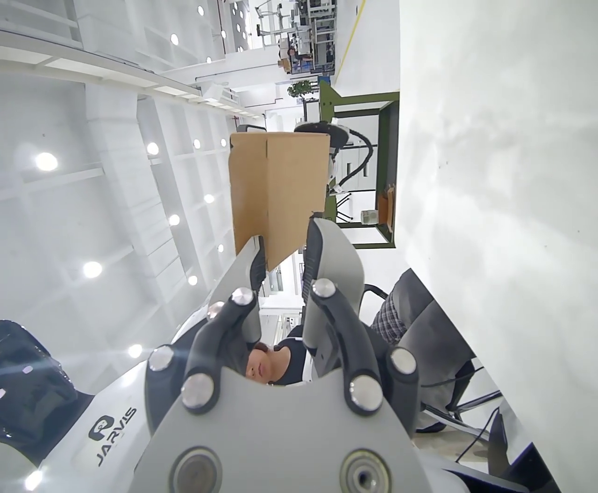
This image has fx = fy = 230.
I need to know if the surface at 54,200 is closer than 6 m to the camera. yes
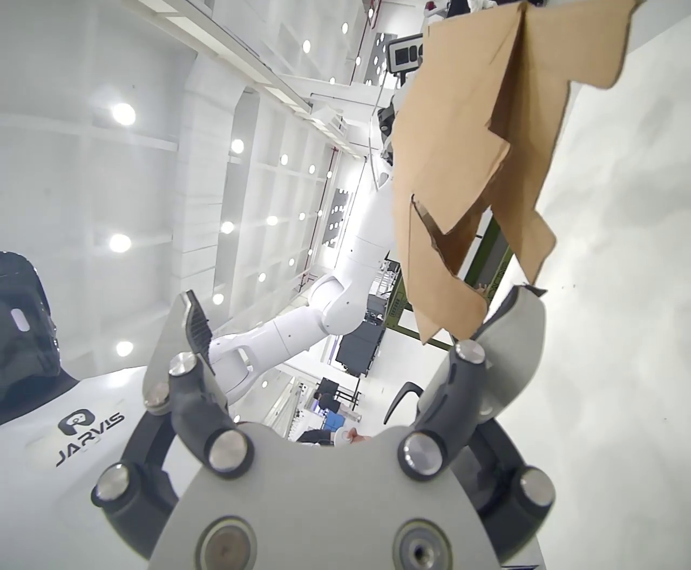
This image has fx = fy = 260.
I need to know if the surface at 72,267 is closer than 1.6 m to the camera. no
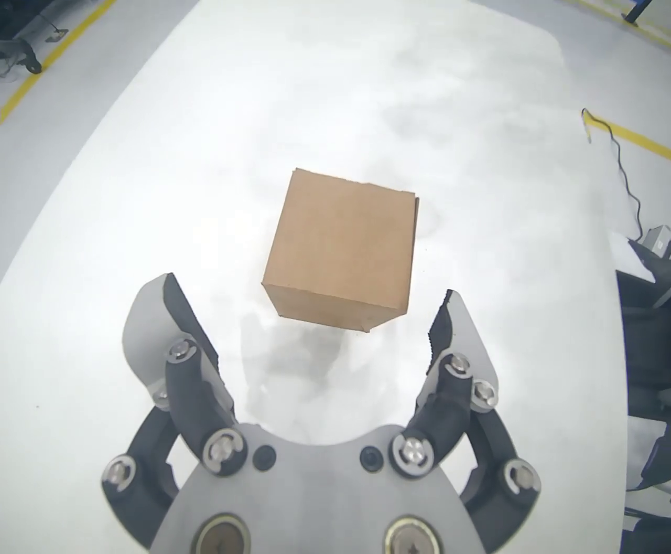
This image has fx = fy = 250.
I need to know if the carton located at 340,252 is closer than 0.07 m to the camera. no
